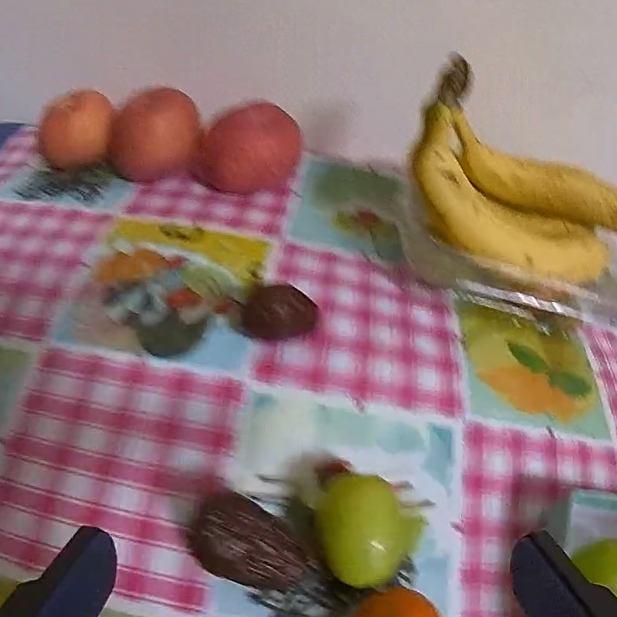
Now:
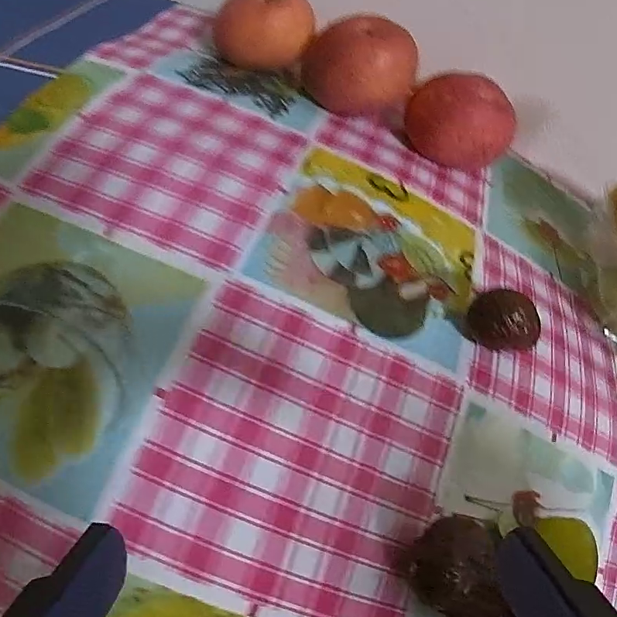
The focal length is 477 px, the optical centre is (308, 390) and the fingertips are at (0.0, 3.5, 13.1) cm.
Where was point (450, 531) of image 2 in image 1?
[224, 509]
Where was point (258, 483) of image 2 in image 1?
[72, 493]
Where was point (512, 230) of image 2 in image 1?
[320, 228]
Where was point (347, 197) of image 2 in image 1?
[140, 253]
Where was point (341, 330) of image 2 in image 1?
[130, 362]
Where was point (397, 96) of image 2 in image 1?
[185, 149]
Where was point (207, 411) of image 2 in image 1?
[33, 447]
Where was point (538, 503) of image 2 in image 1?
[348, 470]
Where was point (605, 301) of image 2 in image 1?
[416, 261]
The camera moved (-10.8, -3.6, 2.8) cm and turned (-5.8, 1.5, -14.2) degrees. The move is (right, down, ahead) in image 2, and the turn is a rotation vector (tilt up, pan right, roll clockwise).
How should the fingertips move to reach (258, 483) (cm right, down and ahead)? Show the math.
Match in image 1: (72, 493)
Lens distortion: too large to triangulate
Depth by eye ≈ 17.7 cm
Right of the camera = (x - centre x) * depth / focal length = (258 - 308) * 17.7 / 477 = -1.9 cm
Down from the camera = (y - centre y) * depth / focal length = (483 - 390) * 17.7 / 477 = 3.5 cm
From the fingertips = (right, down, depth) - fingertips = (-1.9, 3.5, 17.7) - (0.0, 3.5, 13.1) = (-1.9, 0.0, 4.6) cm
If I closed now, would that point be between the fingertips? no
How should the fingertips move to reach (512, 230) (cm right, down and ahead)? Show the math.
Match in image 1: (320, 228)
Lens distortion: too large to triangulate
Depth by eye ≈ 29.3 cm
Right of the camera ≈ 14.0 cm
Down from the camera ≈ -11.0 cm
From the fingertips = (right, down, depth) - fingertips = (14.0, -11.0, 29.3) - (0.0, 3.5, 13.1) = (14.0, -14.5, 16.2) cm
If I closed now, would that point be between the fingertips? no
